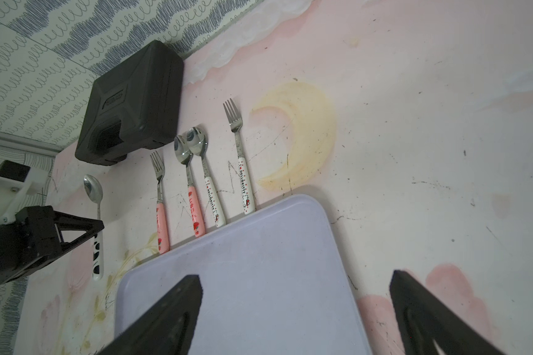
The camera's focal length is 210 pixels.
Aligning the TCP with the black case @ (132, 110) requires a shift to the left.
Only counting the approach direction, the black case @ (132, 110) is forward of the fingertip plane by 30.3 cm.
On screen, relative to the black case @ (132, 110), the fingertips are lower.
